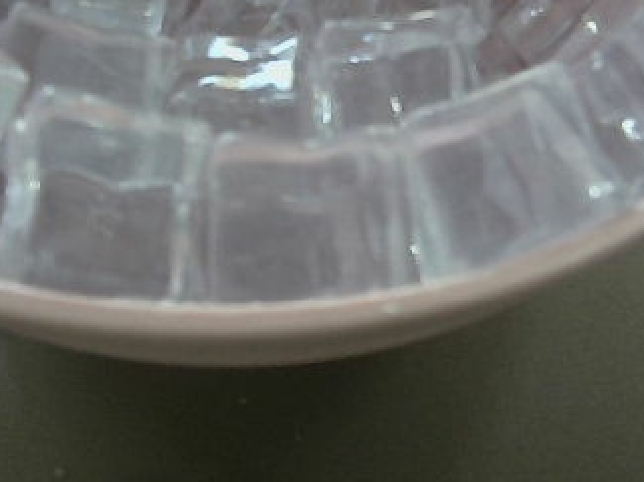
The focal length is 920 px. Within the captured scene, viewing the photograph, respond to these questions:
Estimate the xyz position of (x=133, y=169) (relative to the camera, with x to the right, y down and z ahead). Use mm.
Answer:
(-23, -9, 114)

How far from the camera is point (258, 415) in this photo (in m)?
0.192

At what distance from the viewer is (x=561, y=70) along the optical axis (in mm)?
123

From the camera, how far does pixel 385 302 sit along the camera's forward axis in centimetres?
9.7

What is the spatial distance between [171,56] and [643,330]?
121mm

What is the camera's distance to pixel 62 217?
0.359 ft

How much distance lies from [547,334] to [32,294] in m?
0.137

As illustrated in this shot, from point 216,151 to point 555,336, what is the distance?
0.366ft

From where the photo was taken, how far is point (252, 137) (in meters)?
0.117

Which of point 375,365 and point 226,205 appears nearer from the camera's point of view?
point 226,205

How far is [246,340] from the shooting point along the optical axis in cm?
9.7

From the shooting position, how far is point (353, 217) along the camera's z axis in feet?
0.373

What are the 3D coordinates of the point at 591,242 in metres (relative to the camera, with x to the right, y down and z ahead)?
(0.030, 0.000, 0.102)

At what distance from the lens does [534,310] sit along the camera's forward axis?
0.204 metres

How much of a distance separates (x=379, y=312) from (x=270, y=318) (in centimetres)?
1.2

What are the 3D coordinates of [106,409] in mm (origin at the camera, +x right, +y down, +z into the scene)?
(-44, 34, 191)

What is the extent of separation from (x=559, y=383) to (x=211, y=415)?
73 millimetres

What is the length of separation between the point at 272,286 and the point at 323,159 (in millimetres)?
19

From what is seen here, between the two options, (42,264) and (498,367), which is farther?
(498,367)

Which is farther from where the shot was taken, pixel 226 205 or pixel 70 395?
pixel 70 395

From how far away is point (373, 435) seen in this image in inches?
7.54
